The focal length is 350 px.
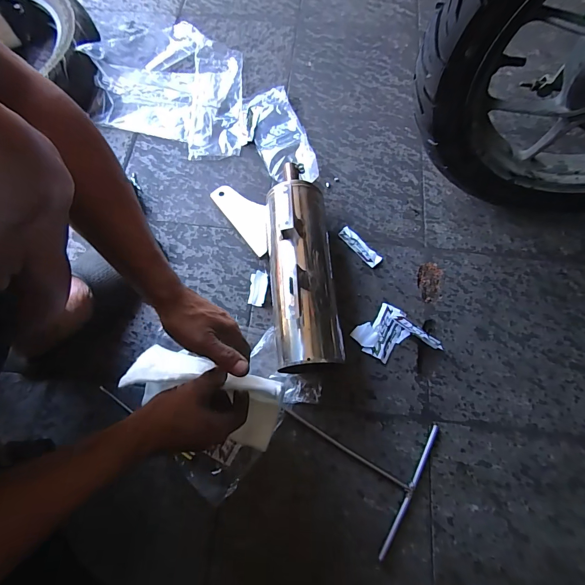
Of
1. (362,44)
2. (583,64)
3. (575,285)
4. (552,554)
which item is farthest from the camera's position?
(362,44)

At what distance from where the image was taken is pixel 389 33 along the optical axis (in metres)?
0.814

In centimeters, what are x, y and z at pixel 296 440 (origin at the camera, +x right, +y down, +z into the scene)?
(0.5, 22.3, 52.3)

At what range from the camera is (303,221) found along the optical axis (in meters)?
0.538

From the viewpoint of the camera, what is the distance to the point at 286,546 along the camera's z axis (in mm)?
480

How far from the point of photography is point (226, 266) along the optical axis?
62.4 centimetres

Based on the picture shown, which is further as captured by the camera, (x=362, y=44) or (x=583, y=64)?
(x=362, y=44)

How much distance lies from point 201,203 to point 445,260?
1.518ft

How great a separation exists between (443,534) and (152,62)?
3.341ft

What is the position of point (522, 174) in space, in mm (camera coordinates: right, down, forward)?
(358, -183, 543)

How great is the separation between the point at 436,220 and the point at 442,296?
148mm

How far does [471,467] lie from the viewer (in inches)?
19.84

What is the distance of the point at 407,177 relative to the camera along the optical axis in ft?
2.238

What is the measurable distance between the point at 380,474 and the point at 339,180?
0.516 metres

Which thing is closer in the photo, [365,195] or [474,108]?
[474,108]

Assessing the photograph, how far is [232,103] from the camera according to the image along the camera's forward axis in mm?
741

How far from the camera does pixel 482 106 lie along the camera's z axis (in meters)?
0.465

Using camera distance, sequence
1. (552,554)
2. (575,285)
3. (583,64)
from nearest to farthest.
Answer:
(583,64), (552,554), (575,285)

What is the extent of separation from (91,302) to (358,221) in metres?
0.472

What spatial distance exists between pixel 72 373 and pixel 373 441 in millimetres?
482

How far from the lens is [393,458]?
1.674 feet

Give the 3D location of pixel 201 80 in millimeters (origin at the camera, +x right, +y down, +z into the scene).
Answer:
(-203, -470, 773)

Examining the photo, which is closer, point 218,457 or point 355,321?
point 218,457
